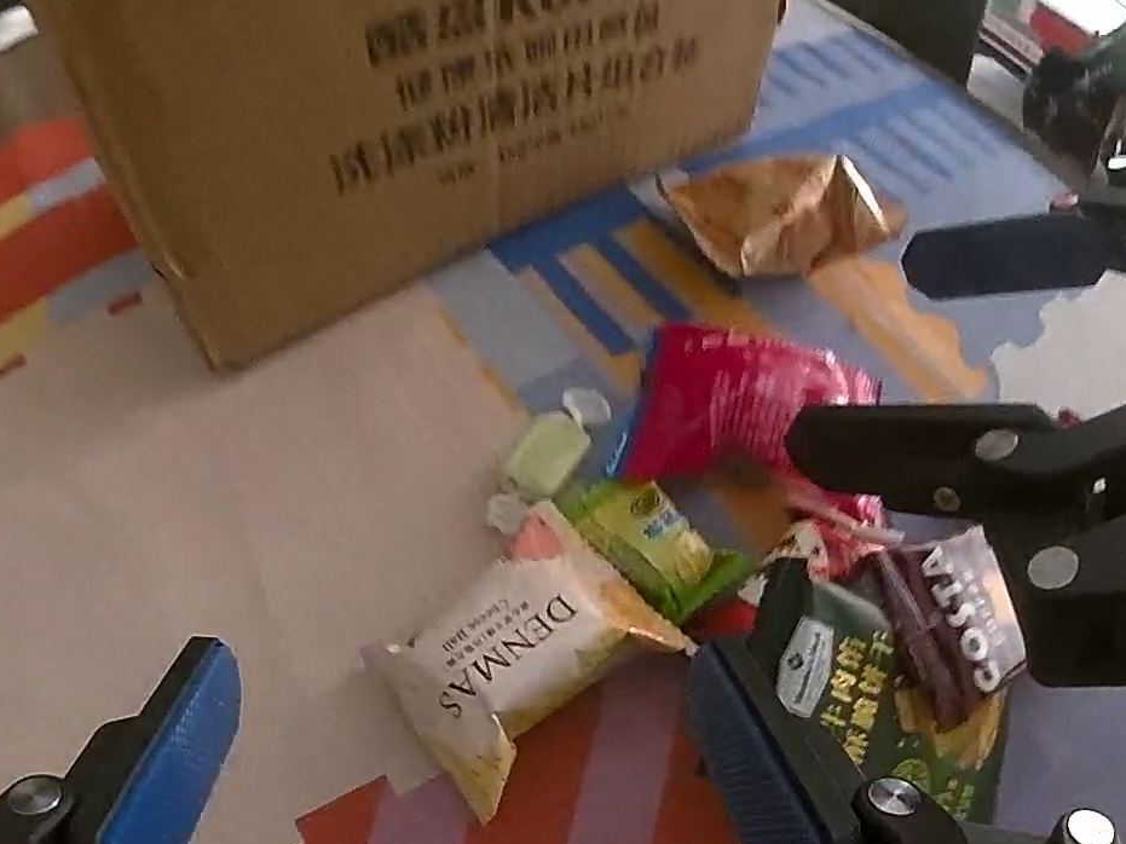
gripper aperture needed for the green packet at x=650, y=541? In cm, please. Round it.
Roughly 2 cm
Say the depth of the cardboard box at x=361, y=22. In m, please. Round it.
Roughly 0.15 m
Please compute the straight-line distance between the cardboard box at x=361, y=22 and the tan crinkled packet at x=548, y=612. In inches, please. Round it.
Roughly 5 in
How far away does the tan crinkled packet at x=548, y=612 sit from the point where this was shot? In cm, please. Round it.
Roughly 15 cm
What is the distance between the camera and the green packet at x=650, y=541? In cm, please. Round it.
Roughly 17 cm
